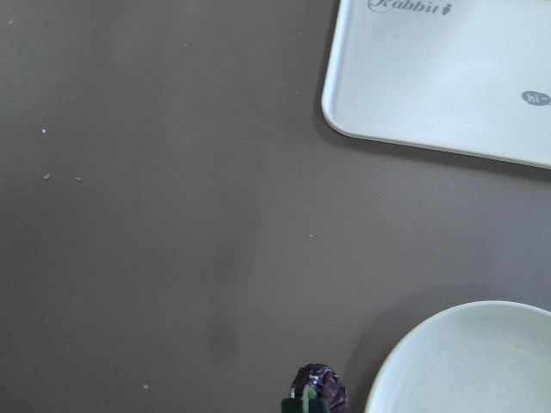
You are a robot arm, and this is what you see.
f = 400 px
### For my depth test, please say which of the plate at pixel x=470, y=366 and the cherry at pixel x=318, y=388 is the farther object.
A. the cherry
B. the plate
B

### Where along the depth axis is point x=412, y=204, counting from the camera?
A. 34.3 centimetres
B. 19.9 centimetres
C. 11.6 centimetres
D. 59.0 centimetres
A

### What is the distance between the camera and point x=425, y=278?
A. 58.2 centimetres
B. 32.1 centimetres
B

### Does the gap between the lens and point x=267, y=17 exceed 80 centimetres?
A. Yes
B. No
B

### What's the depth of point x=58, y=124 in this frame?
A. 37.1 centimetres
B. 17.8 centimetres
A

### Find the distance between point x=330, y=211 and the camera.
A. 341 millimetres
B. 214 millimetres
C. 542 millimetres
A

